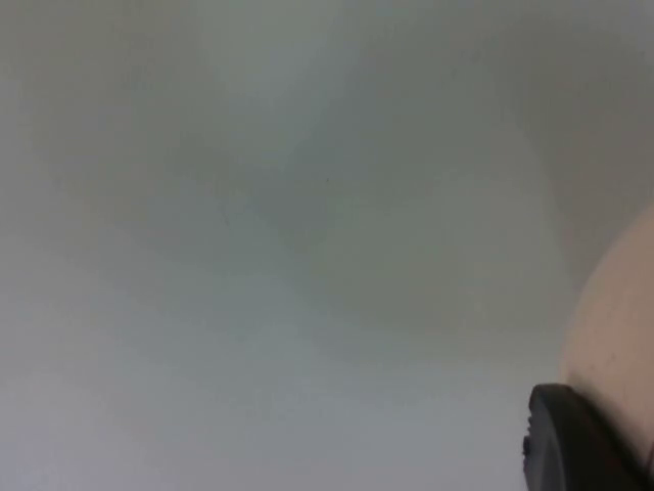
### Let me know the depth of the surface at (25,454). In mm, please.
Approximately 220 mm

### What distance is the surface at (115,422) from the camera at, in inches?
Approximately 8.8 in

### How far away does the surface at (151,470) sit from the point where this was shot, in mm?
Approximately 227 mm

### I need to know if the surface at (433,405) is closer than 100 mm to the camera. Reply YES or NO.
NO

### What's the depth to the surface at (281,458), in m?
Approximately 0.233 m

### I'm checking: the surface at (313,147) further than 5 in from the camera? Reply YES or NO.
YES

